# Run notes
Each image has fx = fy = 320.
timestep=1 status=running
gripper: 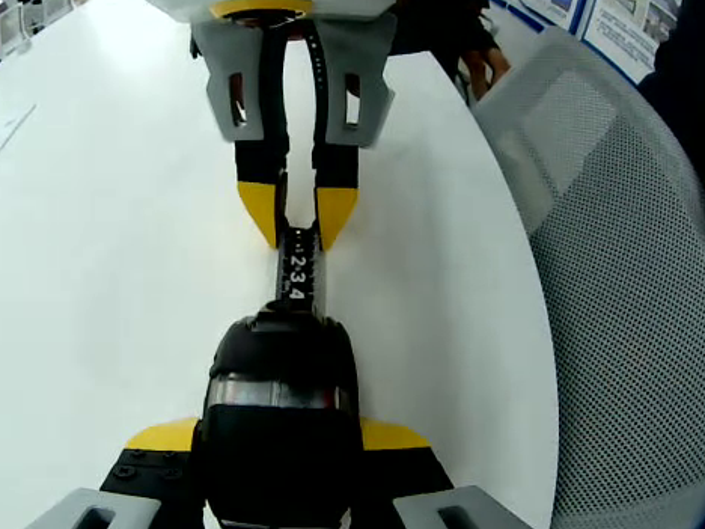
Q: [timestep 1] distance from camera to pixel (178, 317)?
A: 15.7 centimeters.
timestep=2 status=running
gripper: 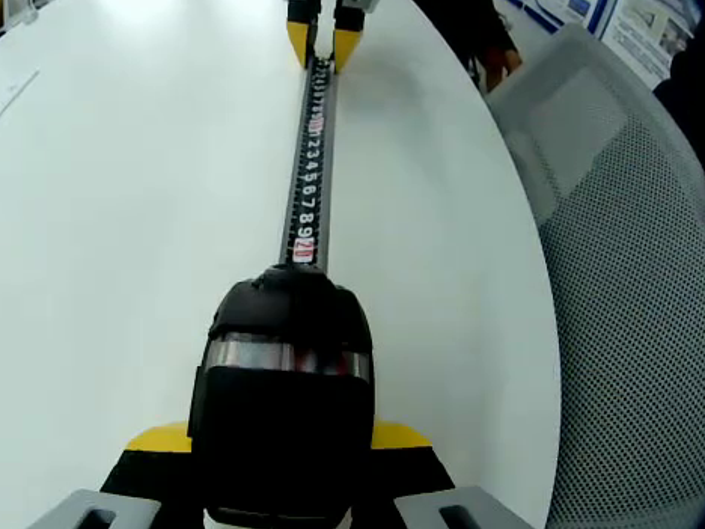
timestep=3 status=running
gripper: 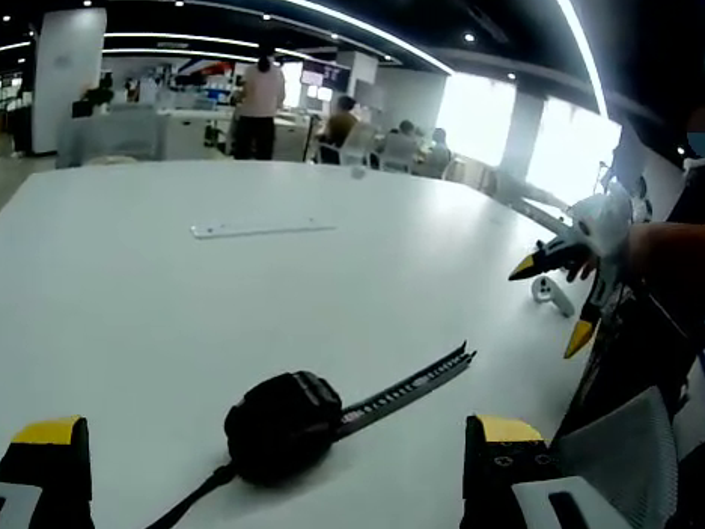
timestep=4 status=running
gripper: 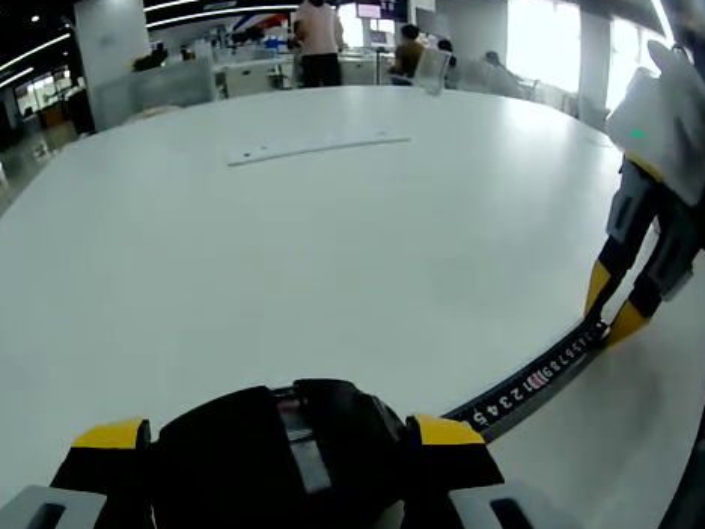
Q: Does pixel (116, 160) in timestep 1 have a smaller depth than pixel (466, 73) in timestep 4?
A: Yes.
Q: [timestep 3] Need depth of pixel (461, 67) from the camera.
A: 485.8 centimeters.
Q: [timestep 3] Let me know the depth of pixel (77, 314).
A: 26.6 centimeters.
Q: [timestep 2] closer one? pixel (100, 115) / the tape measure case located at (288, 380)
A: The tape measure case located at (288, 380).
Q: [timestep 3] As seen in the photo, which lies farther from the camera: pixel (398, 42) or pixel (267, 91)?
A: Pixel (398, 42).
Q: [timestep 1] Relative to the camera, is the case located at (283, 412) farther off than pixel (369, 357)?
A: No.
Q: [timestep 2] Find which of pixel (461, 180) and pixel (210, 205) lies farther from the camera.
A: Pixel (461, 180).
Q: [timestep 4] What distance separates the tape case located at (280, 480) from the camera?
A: 5.8 centimeters.
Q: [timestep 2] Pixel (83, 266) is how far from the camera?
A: 13.8 centimeters.
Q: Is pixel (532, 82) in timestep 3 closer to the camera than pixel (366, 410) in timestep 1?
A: No.
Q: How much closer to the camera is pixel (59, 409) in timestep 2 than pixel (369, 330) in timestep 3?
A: 31.2 centimeters.
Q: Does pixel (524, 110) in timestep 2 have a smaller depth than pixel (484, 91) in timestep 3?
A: Yes.
